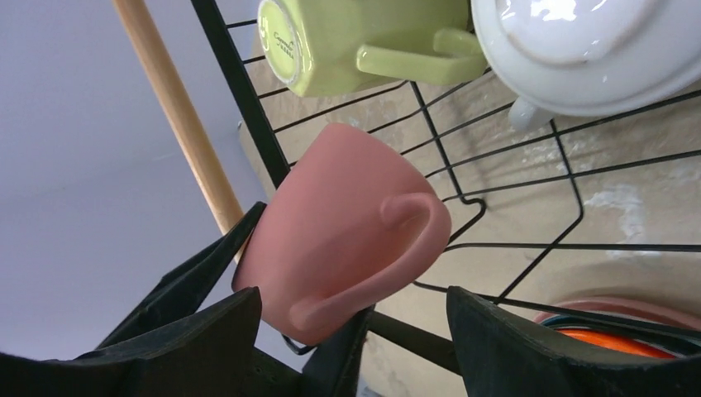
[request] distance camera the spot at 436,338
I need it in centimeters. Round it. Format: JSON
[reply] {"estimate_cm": 17}
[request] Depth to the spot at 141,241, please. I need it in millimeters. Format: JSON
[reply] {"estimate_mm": 811}
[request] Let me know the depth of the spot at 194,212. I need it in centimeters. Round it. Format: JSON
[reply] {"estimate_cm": 86}
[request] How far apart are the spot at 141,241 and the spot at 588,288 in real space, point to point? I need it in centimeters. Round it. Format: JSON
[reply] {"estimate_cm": 86}
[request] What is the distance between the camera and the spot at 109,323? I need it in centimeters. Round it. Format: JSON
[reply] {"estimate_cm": 75}
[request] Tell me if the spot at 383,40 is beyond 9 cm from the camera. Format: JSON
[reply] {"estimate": true}
